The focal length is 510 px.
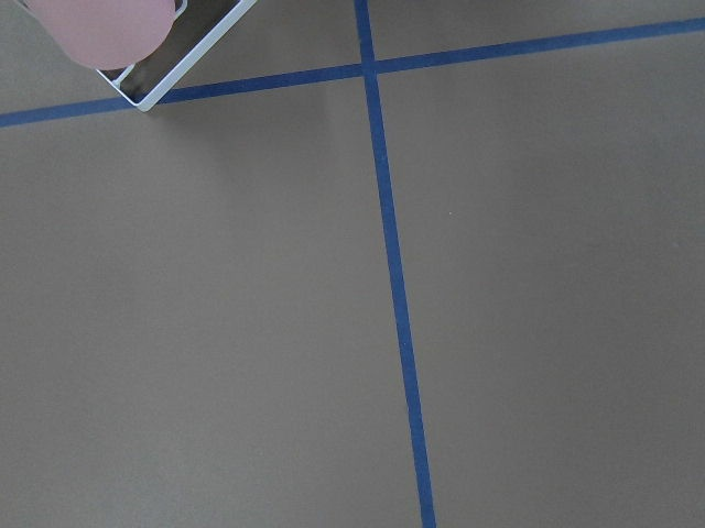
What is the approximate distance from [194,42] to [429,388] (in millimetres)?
309

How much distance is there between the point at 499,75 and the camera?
377mm

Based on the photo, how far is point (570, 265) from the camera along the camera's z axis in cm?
37.4

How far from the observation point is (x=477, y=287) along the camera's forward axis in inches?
14.77

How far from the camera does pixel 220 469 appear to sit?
375 millimetres

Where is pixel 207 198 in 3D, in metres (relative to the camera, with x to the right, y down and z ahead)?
(-0.107, -0.051, 0.379)

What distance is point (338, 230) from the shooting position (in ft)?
1.238

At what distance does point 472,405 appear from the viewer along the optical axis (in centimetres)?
37.4

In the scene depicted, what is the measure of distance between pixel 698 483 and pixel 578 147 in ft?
0.854

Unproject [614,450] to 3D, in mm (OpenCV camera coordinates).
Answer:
(190, 134, 372)

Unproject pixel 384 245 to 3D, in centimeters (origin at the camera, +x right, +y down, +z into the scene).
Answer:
(2.3, -1.6, 37.7)

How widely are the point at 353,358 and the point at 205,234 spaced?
0.142 metres

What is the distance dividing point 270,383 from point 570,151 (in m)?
0.278

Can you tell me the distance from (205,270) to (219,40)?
0.172 m

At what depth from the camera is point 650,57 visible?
37.5 cm

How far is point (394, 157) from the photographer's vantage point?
378 mm

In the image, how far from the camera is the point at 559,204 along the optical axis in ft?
1.230

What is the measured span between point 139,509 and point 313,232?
0.791ft
